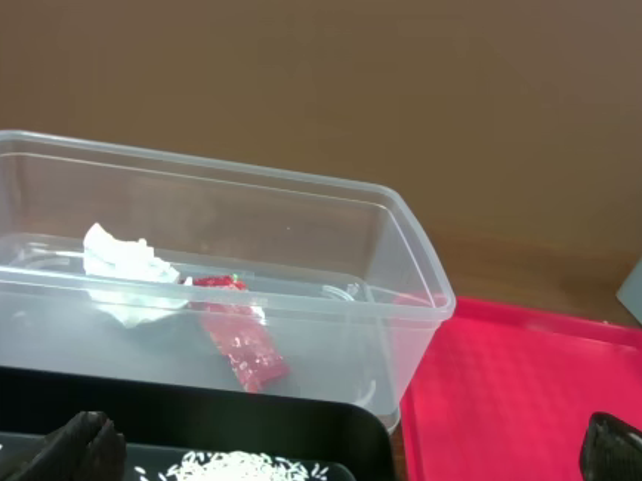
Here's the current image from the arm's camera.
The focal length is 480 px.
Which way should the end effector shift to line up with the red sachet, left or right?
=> Left.
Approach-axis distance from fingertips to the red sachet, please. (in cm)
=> 14.3 cm.
